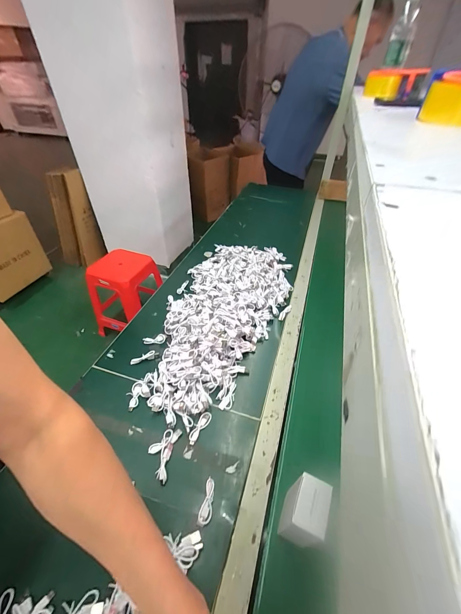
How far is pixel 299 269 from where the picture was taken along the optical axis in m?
0.90

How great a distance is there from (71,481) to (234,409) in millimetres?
329

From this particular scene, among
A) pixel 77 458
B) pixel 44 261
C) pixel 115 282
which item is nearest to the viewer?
pixel 77 458

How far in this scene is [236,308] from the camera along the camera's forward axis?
673 millimetres

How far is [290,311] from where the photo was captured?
0.74 meters

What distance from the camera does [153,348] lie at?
64.4 cm

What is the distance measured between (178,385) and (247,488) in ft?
0.72

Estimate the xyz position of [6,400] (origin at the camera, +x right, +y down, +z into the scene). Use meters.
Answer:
(-0.193, 0.080, 0.226)

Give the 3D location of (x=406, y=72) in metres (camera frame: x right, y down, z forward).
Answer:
(0.491, -0.656, 0.736)

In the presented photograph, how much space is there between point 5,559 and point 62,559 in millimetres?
78

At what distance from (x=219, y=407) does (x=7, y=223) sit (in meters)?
2.10

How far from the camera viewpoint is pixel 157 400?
1.761ft

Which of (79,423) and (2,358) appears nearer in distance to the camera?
(2,358)

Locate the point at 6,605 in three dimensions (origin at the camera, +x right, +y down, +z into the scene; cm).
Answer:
(-28.6, 38.1, 33.5)

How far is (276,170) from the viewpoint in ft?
5.25

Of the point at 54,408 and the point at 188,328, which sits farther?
the point at 188,328

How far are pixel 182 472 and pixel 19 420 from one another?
297 millimetres

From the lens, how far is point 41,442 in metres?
0.26

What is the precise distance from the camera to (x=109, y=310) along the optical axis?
1.59m

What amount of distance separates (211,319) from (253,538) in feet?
1.31

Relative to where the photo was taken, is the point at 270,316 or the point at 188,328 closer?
the point at 188,328

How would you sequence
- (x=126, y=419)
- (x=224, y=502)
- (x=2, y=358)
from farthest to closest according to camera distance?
1. (x=126, y=419)
2. (x=224, y=502)
3. (x=2, y=358)

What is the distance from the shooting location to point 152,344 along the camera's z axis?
25.60 inches
